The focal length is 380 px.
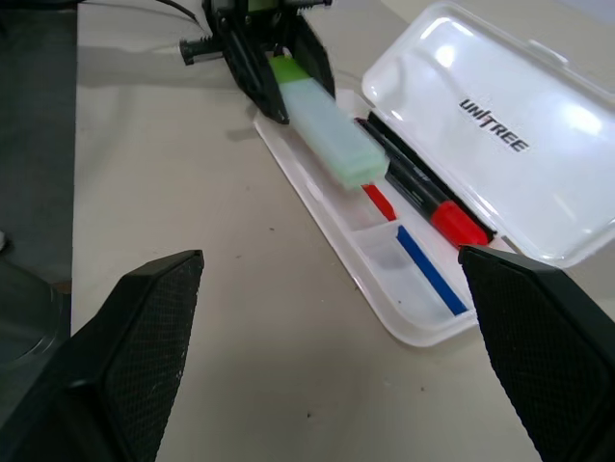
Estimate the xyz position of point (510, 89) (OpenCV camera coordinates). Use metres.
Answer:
(0.129, -0.090, 0.241)

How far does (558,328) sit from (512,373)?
18mm

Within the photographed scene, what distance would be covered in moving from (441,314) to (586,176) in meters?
0.113

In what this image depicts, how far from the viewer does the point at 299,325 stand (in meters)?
0.193

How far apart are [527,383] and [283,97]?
20.1 cm

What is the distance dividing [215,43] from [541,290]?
0.774ft

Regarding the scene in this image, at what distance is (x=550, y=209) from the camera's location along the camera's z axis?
0.721 feet

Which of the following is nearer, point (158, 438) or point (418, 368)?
point (158, 438)

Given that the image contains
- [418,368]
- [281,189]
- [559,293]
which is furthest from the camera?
[281,189]

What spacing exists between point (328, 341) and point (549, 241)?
142 millimetres

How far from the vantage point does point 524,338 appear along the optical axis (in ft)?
0.240

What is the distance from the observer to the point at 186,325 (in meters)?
0.088

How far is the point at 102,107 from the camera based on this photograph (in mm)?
280

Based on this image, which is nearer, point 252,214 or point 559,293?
point 559,293

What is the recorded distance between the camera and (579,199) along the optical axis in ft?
0.695

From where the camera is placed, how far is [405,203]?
25.4 centimetres

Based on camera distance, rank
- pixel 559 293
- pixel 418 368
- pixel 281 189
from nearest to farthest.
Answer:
pixel 559 293 < pixel 418 368 < pixel 281 189

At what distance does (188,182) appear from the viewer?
24.1 cm

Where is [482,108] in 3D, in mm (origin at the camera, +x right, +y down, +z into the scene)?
(115, -81, 250)

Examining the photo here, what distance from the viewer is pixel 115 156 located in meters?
0.247

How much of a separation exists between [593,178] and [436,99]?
110 mm

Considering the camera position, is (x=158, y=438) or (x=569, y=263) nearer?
(x=158, y=438)

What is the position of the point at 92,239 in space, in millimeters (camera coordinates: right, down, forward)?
(-117, 5, 203)
